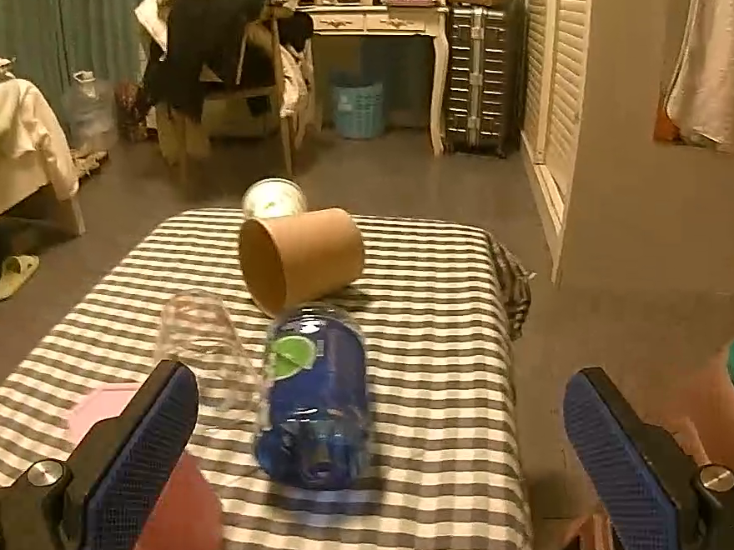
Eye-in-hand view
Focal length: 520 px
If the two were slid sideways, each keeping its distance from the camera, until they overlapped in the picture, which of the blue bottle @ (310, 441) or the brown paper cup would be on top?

the blue bottle

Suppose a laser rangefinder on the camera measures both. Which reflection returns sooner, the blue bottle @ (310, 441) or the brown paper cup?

the blue bottle

